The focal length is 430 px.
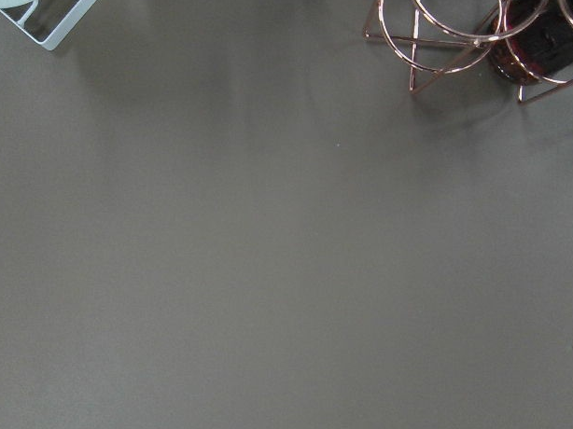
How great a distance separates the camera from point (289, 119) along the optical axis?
34.9 centimetres

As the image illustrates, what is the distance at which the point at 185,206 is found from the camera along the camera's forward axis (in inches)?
13.67

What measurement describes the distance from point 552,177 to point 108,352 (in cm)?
38.8

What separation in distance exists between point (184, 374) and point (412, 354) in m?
0.186

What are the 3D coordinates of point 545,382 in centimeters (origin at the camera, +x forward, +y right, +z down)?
(35.7, 21.5, 14.0)

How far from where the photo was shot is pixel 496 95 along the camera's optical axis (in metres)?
0.354

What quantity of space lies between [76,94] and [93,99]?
14 millimetres

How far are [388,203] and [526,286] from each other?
5.27 inches

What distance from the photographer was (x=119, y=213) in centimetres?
34.6

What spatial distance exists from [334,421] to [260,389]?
66mm

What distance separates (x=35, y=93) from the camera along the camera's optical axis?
1.124 ft

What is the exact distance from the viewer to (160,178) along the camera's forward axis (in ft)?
1.136

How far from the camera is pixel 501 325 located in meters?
0.356

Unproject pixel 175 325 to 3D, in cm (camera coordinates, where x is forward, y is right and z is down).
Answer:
(34.9, -8.9, 9.0)

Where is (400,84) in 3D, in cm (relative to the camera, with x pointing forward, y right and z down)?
(35.2, 9.3, -10.6)

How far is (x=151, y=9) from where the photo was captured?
0.345 m

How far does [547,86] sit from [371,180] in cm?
16.5

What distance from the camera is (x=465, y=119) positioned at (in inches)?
13.92
